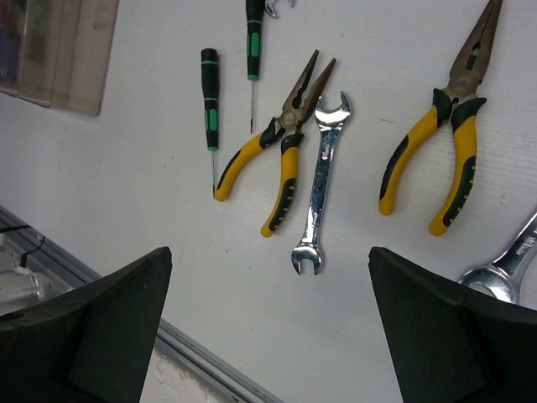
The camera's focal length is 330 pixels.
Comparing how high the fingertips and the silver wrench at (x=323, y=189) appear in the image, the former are lower.
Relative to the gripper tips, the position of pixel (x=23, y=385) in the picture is lower.
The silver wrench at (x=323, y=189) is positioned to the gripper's right.
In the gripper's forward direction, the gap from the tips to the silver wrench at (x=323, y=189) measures 4.4 inches.
